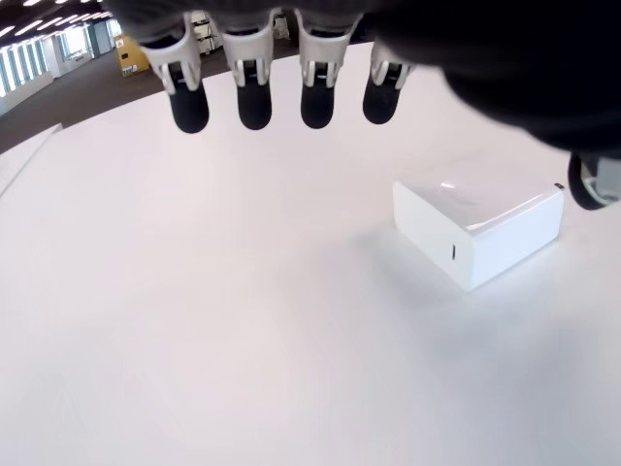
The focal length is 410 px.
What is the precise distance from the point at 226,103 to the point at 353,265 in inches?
13.19

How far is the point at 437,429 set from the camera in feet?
0.369

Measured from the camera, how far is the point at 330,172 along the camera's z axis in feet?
0.857

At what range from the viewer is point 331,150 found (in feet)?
0.947

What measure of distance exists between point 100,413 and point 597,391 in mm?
189

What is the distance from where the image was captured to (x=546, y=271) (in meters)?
0.157

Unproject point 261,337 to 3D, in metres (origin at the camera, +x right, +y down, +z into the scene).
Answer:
(-0.019, 0.039, 0.158)

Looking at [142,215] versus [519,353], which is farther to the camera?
[142,215]

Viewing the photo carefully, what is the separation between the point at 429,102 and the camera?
13.68 inches

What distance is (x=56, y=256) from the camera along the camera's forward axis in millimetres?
235

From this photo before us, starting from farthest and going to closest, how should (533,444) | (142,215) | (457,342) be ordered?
(142,215) → (457,342) → (533,444)

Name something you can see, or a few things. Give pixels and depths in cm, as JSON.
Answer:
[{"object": "charger", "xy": [477, 233], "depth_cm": 14.7}]

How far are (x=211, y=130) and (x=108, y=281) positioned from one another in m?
0.214

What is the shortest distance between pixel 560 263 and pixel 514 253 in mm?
26

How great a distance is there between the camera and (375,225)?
8.11 inches

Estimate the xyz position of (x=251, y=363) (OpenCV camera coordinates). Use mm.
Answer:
(-22, 47, 148)

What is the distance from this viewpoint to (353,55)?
0.569 meters
